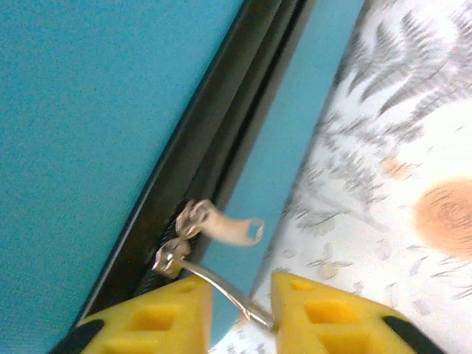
the black zipper track located at (x=185, y=169) lateral side:
Left.
